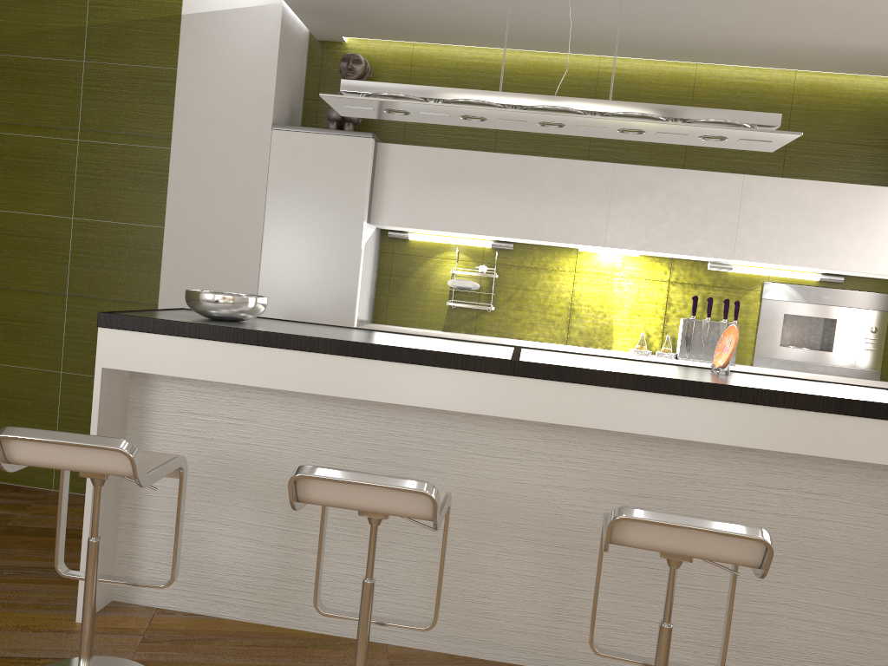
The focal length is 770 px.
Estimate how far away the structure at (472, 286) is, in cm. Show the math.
Opposite edges: (457, 248), (457, 308)
Actual span ≈ 33.6 cm
Span in pixels = 308 − 248 = 60 px
Depth = focal length × actual span ÷ span in pixels = 770 × 33.6 ÷ 60 = 431.2 cm
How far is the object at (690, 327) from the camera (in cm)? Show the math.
Opposite edges: (693, 296), (686, 359)
Actual span ≈ 34.2 cm
Span in pixels = √((693 − 686)² + (359 − 296)²) = 63 px
Depth = focal length × actual span ÷ span in pixels = 770 × 34.2 ÷ 63 = 418.0 cm
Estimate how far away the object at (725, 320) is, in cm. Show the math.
Opposite edges: (728, 299), (721, 333)
Actual span ≈ 18.5 cm
Span in pixels = √((728 − 721)² + (333 − 299)²) = 35 px
Depth = focal length × actual span ÷ span in pixels = 770 × 18.5 ÷ 35 = 407.0 cm
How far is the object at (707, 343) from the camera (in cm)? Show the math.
Opposite edges: (679, 326), (738, 326)
Actual span ≈ 31.8 cm
Span in pixels = 738 − 679 = 59 px
Depth = focal length × actual span ÷ span in pixels = 770 × 31.8 ÷ 59 = 415.0 cm
